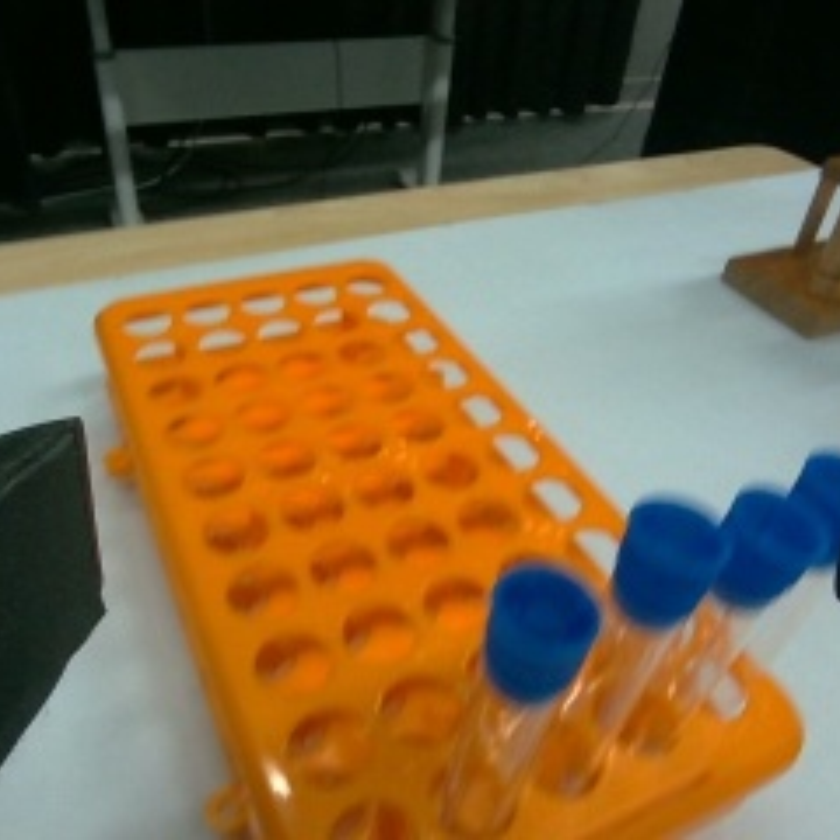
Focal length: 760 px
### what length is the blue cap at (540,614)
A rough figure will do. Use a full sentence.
The maximum extent of the blue cap at (540,614) is roughly 2 centimetres.

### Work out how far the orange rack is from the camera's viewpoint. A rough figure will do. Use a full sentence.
The orange rack appears at a camera distance of 23 centimetres.

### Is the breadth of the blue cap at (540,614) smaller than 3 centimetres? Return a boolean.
True

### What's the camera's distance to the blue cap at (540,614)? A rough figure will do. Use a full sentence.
The blue cap at (540,614) is at a depth of 11 centimetres.

